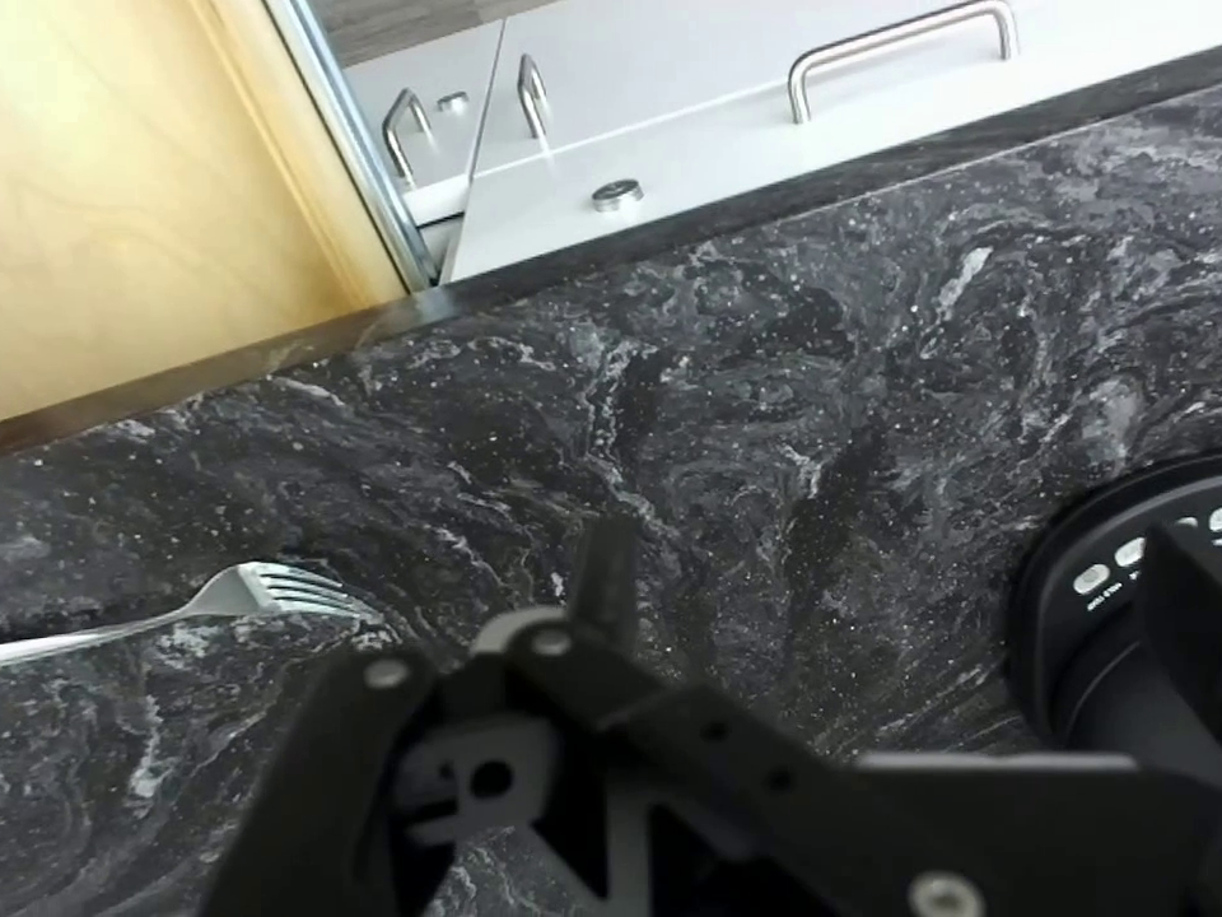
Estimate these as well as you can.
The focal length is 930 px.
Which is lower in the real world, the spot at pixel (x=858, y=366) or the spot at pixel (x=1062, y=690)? spot at pixel (x=858, y=366)
